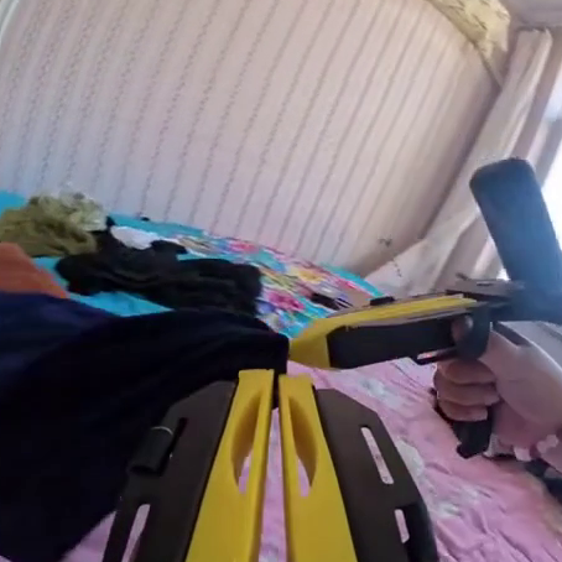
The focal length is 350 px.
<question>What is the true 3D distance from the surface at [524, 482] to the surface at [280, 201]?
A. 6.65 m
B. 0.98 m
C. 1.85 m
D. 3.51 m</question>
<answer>C.</answer>
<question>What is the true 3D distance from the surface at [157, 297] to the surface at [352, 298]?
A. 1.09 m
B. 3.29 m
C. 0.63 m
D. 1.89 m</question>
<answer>A.</answer>
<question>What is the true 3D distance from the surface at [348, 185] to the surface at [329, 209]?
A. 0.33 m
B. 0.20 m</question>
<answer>B.</answer>
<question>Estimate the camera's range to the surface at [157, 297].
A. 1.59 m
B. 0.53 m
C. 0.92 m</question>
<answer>C.</answer>
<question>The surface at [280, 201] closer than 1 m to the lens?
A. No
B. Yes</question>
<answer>A.</answer>
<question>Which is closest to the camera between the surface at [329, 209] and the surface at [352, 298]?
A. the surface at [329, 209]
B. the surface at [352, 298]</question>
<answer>B.</answer>
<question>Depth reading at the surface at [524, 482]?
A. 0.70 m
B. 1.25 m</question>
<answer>A.</answer>
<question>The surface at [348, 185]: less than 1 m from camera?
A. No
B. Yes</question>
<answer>A.</answer>
